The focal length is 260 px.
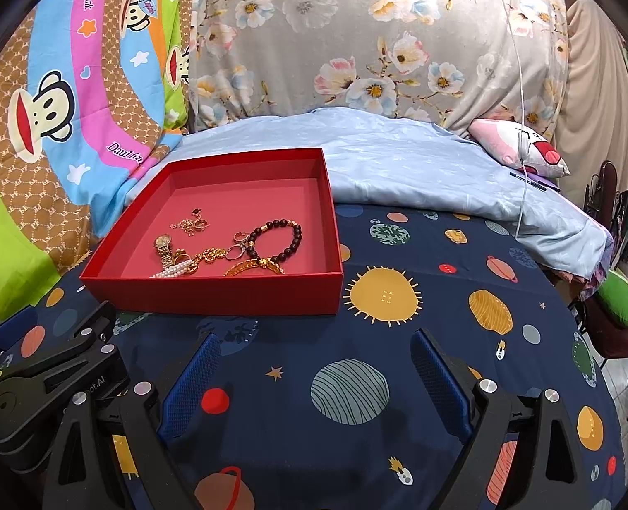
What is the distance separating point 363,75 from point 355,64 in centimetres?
5.9

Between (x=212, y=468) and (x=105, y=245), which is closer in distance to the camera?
(x=212, y=468)

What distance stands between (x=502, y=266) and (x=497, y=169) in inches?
21.41

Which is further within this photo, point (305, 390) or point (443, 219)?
point (443, 219)

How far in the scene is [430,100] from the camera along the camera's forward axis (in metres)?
0.885

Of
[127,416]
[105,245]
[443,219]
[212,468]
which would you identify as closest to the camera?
[127,416]

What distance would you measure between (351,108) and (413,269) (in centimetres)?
98.3

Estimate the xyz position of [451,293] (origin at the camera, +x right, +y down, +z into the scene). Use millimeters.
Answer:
(131, 36, 218)

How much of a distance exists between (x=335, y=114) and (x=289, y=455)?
43.36 inches

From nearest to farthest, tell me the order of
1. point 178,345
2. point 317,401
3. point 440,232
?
point 317,401 → point 178,345 → point 440,232

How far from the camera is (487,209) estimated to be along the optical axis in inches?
13.91

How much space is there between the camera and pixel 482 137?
806 millimetres

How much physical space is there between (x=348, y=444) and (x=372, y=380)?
4.7 cm

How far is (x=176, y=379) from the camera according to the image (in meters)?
0.070

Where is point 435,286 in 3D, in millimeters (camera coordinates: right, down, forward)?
(117, 30, 225)

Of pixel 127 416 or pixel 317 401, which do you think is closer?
pixel 127 416

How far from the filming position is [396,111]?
0.964 metres

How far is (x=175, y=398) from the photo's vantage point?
6.3 cm

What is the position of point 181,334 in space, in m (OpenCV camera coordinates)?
(-0.104, 0.062, 0.176)

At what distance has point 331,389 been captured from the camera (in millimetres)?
146

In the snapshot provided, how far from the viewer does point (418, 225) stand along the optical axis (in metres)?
0.332

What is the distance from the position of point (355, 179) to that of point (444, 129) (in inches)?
35.17

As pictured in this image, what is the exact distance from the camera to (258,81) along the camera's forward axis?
0.903 m
